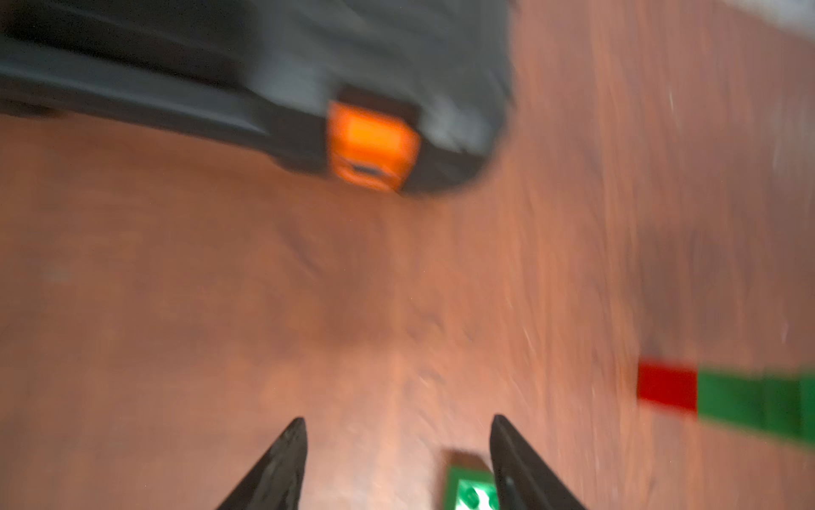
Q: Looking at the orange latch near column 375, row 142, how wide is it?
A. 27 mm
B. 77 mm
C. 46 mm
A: C
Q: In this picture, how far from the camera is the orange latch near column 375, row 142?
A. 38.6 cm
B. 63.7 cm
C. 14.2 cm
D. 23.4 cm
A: C
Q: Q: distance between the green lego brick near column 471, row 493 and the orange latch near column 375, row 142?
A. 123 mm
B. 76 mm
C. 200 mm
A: C
